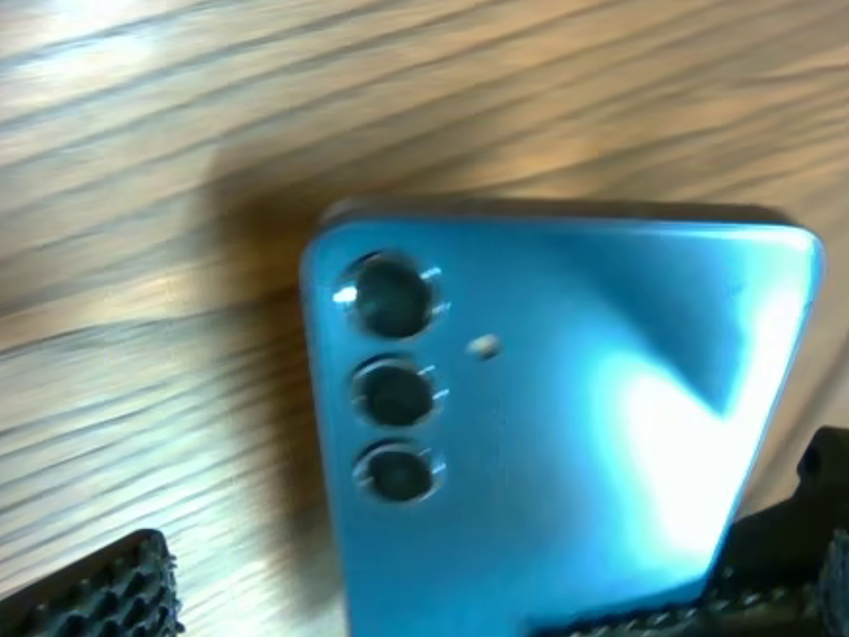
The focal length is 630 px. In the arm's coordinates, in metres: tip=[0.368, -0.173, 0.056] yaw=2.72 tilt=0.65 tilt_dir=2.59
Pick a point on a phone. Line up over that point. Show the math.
Phone: pixel (554, 338)
Where the gripper would land: (403, 489)
Offset right in the picture ≈ 0.021 m
Offset up in the picture ≈ 0.029 m
Picture right, in the arm's axes = (cos(yaw), sin(yaw)) = (cos(2.72), sin(2.72)) = (-0.912, 0.409)
Picture up, in the arm's axes = (-sin(yaw), cos(yaw)) = (-0.409, -0.912)
Move = offset right × picture right + offset up × picture up = 0.021 × (-0.912, 0.409) + 0.029 × (-0.409, -0.912) = (-0.031, -0.018) m
New position = tip + move = (0.368, -0.173) + (-0.031, -0.018) = (0.337, -0.191) m
Distance to move = √((-0.031)² + (-0.018)²) = 0.036 m
Already lined up (within 0.02 m)? 0.036 ≥ 0.02, so no
